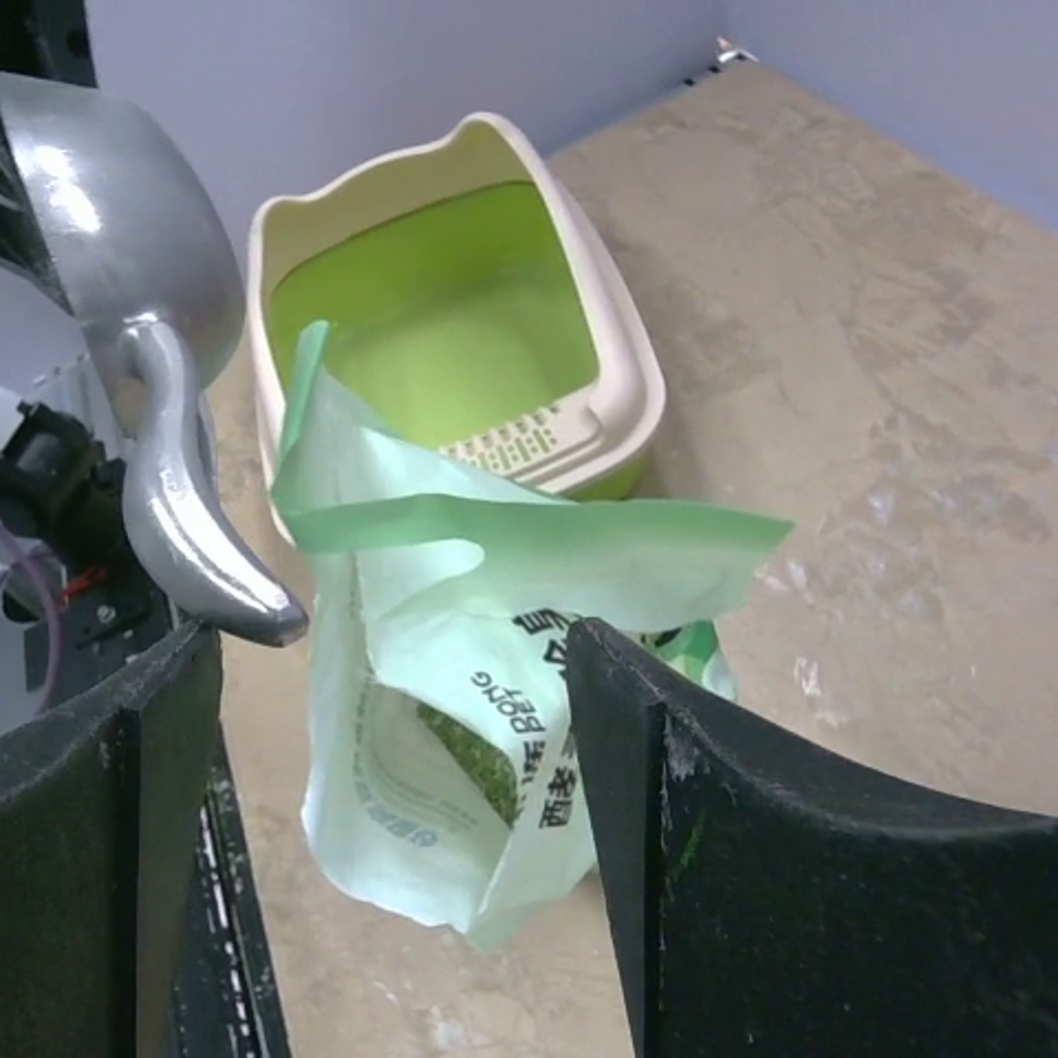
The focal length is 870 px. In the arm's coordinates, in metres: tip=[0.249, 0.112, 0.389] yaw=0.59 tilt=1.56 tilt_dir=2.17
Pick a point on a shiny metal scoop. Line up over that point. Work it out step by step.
Shiny metal scoop: pixel (137, 243)
Spot straight below the gripper: (648, 1015)
Offset right in the image ≈ -0.046 m
Offset up in the image ≈ 0.087 m
Image right, in the arm's axes = (cos(yaw), sin(yaw)) = (cos(0.59), sin(0.59)) = (0.831, 0.556)
Image up, in the arm's axes = (-sin(yaw), cos(yaw)) = (-0.556, 0.831)
Move = offset right · image right + offset up · image up = -0.046 · (0.831, 0.556) + 0.087 · (-0.556, 0.831) = (-0.087, 0.047) m
New position = tip + move = (0.249, 0.112) + (-0.087, 0.047) = (0.162, 0.159) m
Length of the move = √((-0.087)² + 0.047²) = 0.099 m
Lined up to begin with (within 0.02 m)? 0.099 ≥ 0.02, so no
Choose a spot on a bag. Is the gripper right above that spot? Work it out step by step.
Bag: pixel (441, 810)
Spot straight below the gripper: (648, 1015)
Offset right in the image ≈ -0.053 m
Offset up in the image ≈ 0.051 m
Image right, in the arm's axes = (cos(yaw), sin(yaw)) = (cos(0.59), sin(0.59)) = (0.831, 0.556)
Image up, in the arm's axes = (-sin(yaw), cos(yaw)) = (-0.556, 0.831)
Move = offset right · image right + offset up · image up = -0.053 · (0.831, 0.556) + 0.051 · (-0.556, 0.831) = (-0.072, 0.013) m
New position = tip + move = (0.249, 0.112) + (-0.072, 0.013) = (0.177, 0.125) m
Length of the move = √((-0.072)² + 0.013²) = 0.073 m
Lined up (within 0.02 m)? 0.073 ≥ 0.02, so no
